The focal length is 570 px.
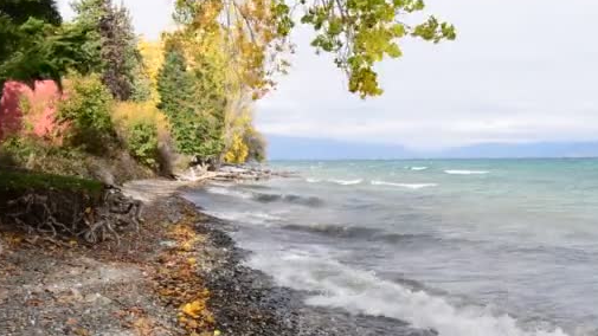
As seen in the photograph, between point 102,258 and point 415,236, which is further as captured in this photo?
point 415,236

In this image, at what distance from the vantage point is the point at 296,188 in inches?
1877

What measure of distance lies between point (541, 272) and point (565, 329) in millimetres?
5290

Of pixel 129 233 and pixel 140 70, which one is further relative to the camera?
pixel 140 70

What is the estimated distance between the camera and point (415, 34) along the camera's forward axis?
5.37 meters

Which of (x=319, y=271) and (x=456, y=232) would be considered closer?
(x=319, y=271)

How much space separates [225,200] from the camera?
31468 millimetres

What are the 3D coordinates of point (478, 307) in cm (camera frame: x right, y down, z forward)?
(370, 286, 1178)

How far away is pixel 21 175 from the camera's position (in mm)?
13491

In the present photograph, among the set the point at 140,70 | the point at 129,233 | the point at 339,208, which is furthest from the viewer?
the point at 140,70

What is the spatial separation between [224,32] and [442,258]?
11.0 meters

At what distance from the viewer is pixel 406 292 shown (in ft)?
41.1

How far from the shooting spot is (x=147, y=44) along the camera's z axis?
232ft

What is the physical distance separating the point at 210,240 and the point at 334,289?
5813 millimetres

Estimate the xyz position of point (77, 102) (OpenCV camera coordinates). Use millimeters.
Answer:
(-10863, -3223, 27793)

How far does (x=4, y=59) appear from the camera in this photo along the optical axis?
13.7 meters

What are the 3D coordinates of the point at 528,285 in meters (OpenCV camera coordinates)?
(5.60, 2.87, 13.98)

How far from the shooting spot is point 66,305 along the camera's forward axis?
25.9 feet

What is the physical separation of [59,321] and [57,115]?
22.5 meters

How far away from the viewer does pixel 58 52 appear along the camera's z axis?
11.9m

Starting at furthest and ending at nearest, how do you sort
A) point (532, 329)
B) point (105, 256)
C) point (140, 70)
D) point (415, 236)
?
1. point (140, 70)
2. point (415, 236)
3. point (105, 256)
4. point (532, 329)

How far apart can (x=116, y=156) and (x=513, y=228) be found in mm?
21059

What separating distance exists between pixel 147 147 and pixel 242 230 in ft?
60.7
